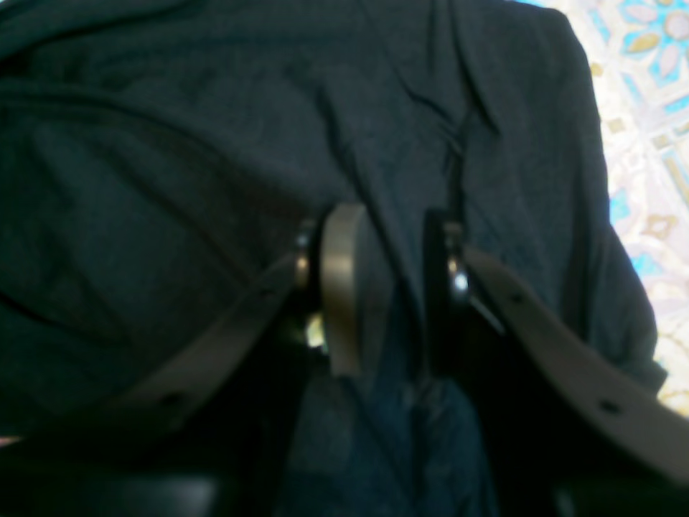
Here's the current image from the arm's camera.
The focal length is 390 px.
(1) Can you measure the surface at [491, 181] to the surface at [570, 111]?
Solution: 5.6 centimetres
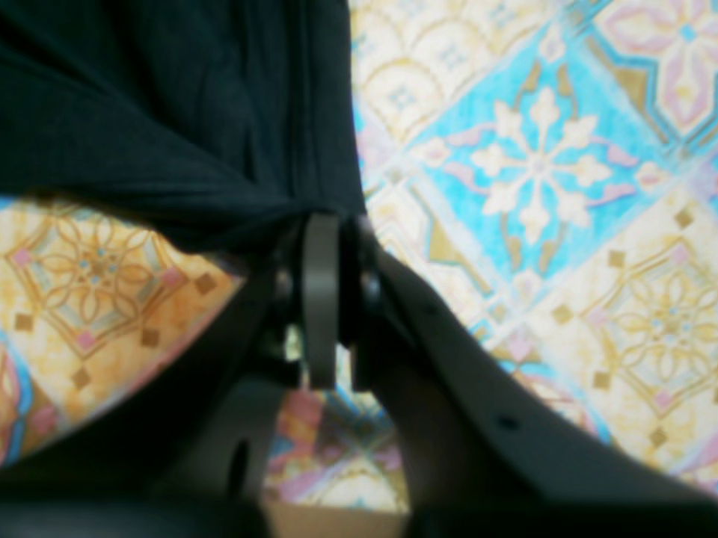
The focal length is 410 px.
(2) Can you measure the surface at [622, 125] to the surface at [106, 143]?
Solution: 21.2 centimetres
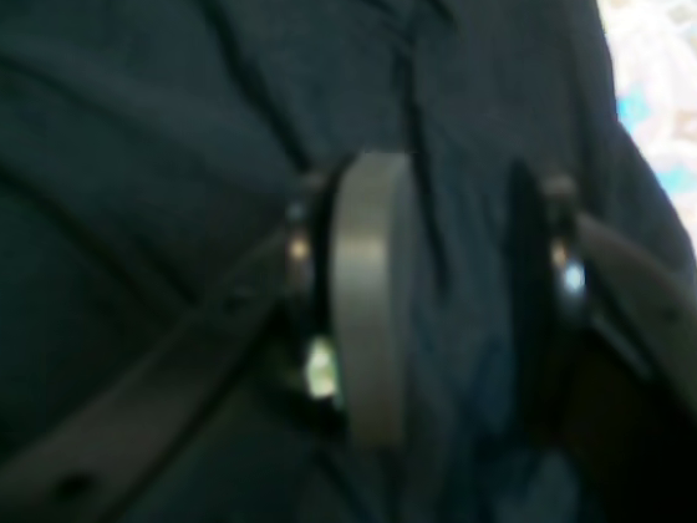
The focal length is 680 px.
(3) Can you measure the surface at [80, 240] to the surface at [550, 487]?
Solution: 17.6 centimetres
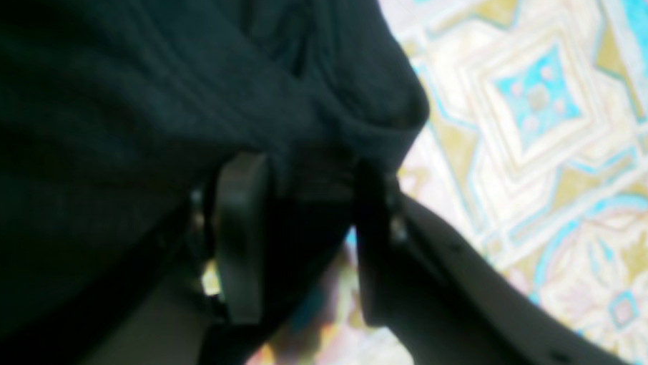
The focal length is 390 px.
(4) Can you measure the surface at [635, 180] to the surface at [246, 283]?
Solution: 15.3 centimetres
